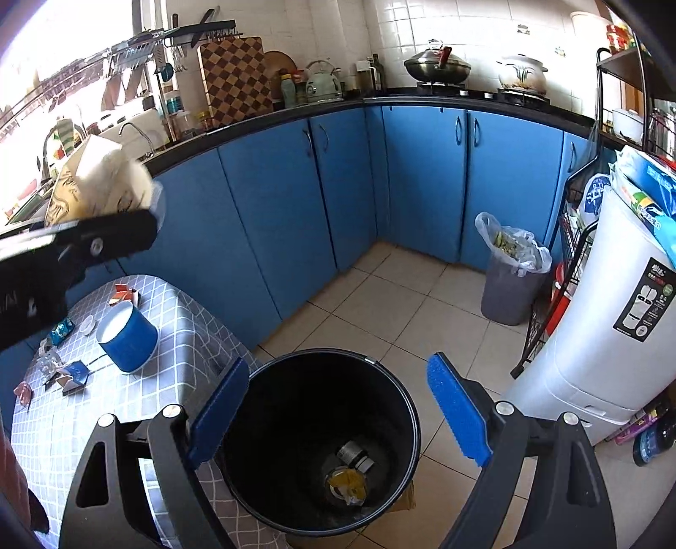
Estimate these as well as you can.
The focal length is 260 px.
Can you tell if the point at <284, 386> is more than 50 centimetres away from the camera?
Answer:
no
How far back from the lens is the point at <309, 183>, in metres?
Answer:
0.869 metres
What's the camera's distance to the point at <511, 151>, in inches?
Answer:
26.6 inches
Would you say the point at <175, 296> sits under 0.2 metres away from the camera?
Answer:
no
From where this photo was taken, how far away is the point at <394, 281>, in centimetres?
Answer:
115.0 centimetres
